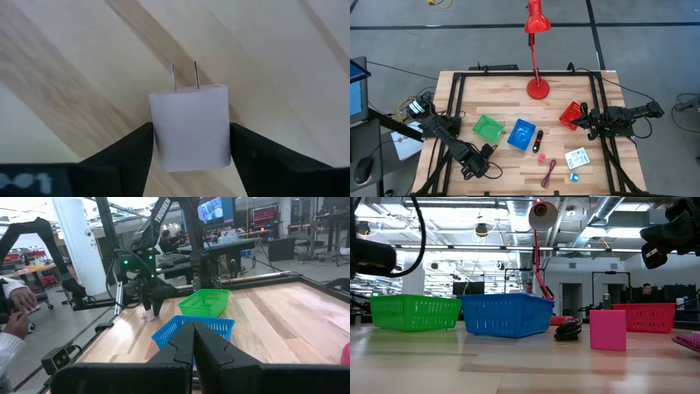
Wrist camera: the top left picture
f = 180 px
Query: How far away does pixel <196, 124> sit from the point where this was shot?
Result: 89 mm.
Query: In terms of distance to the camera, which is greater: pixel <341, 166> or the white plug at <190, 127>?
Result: Pixel <341, 166>.
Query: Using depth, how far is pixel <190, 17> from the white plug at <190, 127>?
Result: 73 mm.
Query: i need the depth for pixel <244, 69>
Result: 119 mm.
